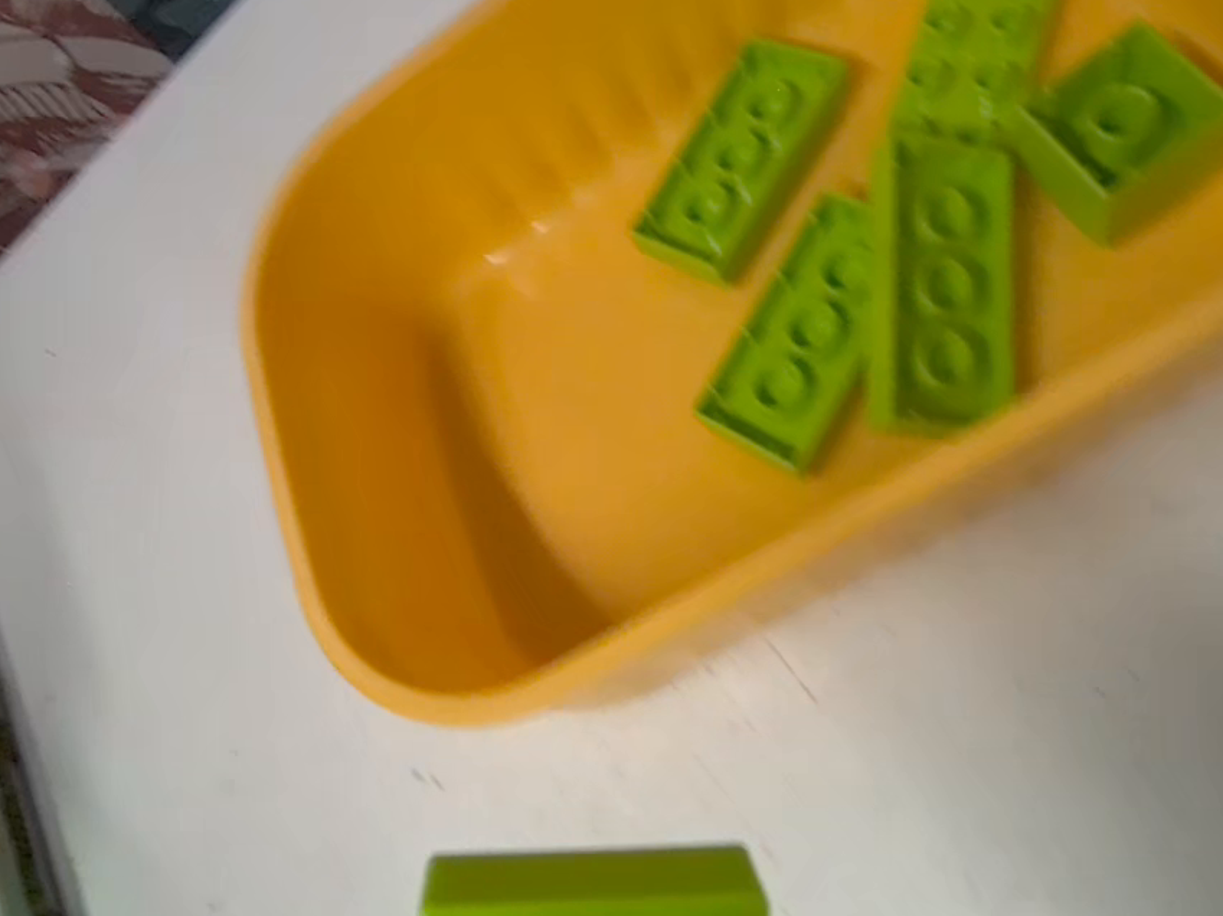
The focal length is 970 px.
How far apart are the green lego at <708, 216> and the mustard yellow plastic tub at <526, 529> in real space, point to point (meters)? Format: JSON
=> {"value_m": 0.09}
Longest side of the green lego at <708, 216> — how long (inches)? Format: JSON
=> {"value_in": 3}
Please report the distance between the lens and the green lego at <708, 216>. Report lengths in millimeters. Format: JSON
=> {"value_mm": 265}
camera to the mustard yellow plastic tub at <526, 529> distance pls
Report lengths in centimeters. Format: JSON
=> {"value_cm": 27}
